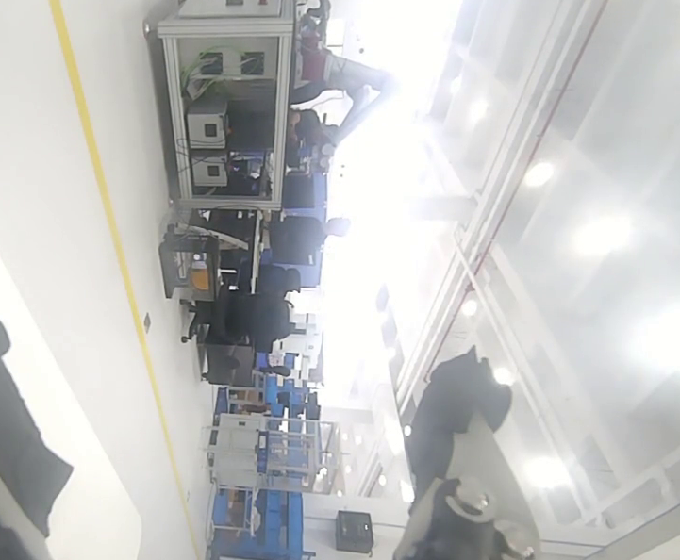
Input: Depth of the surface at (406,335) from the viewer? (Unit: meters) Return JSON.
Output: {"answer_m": 7.503}
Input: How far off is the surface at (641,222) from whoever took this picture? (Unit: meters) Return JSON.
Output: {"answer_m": 4.835}
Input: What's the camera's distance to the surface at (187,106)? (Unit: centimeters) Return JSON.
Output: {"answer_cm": 290.5}
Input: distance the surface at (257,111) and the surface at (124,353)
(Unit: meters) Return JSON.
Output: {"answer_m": 1.906}
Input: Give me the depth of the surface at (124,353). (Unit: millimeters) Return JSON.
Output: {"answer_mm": 2296}
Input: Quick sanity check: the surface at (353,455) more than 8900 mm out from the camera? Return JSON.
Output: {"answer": false}
